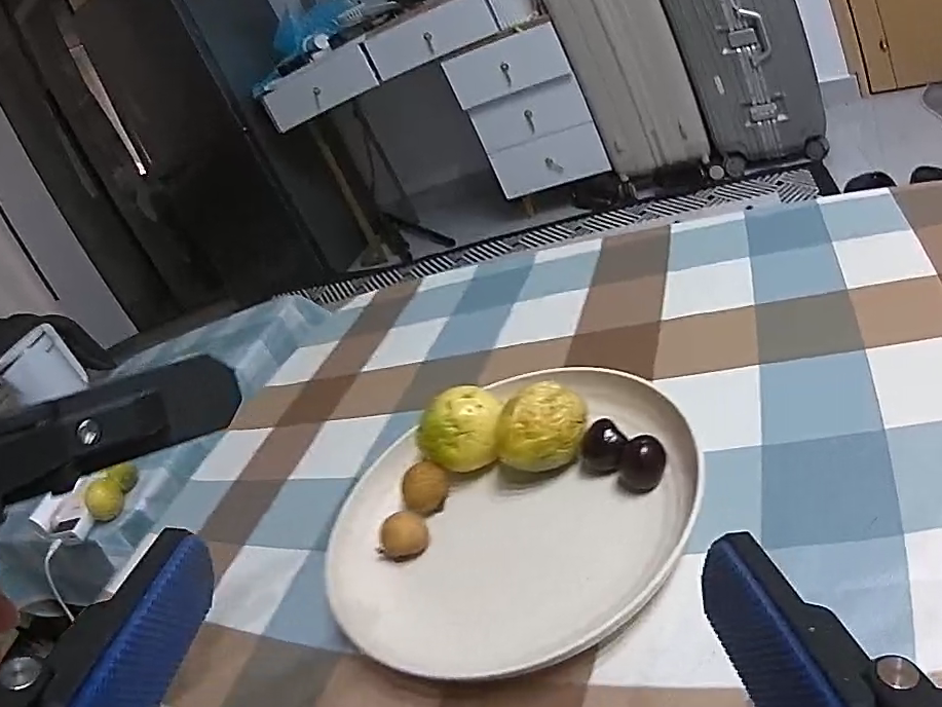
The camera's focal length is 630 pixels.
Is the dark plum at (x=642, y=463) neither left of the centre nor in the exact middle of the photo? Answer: yes
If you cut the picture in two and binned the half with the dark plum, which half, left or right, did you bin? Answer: right
